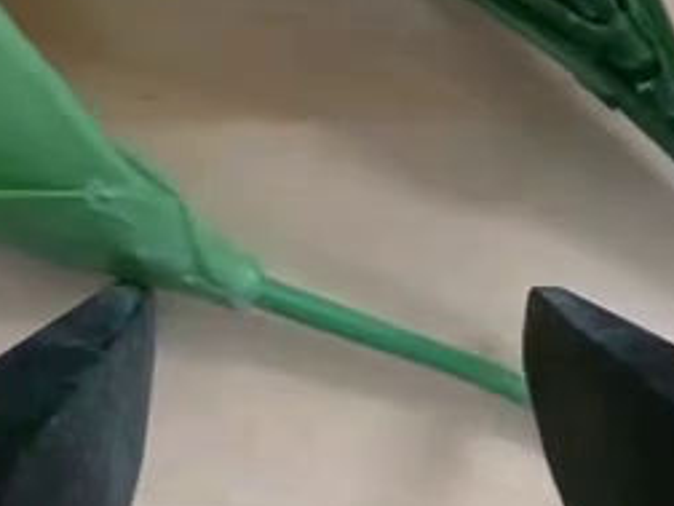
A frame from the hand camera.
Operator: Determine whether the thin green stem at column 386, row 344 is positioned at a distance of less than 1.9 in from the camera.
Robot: no
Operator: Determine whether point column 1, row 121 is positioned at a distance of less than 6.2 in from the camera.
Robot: yes
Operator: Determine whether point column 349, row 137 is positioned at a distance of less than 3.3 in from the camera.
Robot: no
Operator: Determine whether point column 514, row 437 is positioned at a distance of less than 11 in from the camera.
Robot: yes
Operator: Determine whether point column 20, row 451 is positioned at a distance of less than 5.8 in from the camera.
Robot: yes
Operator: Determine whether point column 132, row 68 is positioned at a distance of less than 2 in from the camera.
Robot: no
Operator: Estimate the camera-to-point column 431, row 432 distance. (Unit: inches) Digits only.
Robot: 5.1
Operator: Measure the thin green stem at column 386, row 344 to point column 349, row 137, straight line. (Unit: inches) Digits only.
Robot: 1.2
